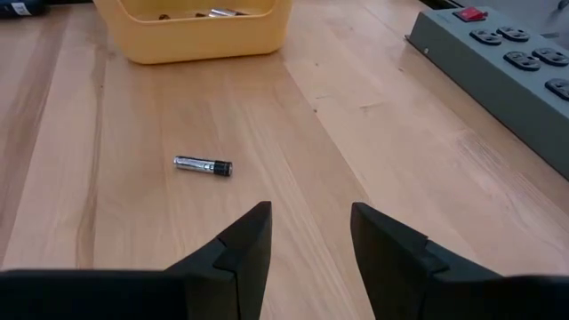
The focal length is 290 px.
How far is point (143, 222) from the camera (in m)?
0.189
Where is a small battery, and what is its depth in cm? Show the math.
Pixel: (216, 167)
Edges: (173, 161), (231, 169)
Apparent size = sqrt((231 - 173)^2 + (169 - 161)^2) = 59 px
True size ≈ 4.5 cm
Distance = focal length * true size / apparent size = 290 * 4.5 / 59 = 22.1 cm
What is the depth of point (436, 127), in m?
0.274
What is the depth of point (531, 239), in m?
0.202
